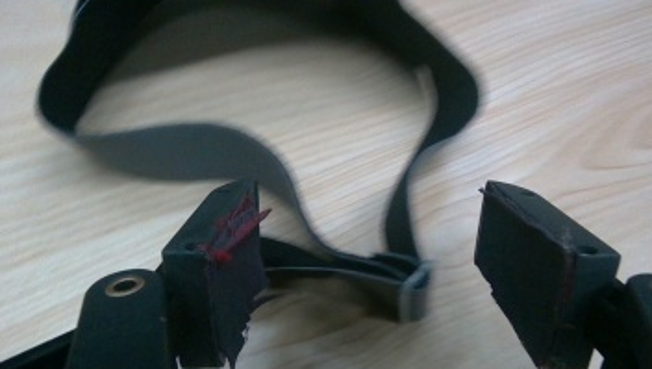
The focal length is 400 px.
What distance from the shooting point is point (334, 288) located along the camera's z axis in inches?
5.00

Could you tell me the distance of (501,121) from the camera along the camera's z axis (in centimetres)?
17.5

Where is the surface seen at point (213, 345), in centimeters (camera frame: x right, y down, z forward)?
(-2.0, 2.9, 7.3)

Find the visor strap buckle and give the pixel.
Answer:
[412,288]

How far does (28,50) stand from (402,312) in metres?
0.23

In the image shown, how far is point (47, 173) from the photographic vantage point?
0.16 m

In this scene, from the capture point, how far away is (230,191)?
0.09 metres

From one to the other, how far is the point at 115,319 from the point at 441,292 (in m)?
0.10

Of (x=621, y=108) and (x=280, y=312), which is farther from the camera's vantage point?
(x=621, y=108)

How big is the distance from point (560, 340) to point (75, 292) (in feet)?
0.45

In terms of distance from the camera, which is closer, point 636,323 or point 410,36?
point 636,323

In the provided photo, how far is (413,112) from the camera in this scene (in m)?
0.18

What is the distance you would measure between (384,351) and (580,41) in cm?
19.9

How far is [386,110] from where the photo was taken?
18.1 cm

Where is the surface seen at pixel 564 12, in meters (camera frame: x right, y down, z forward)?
(0.139, -0.101, 0.234)

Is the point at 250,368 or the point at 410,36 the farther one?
the point at 410,36

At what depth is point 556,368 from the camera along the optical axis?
0.246ft

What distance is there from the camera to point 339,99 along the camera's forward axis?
18.6 centimetres
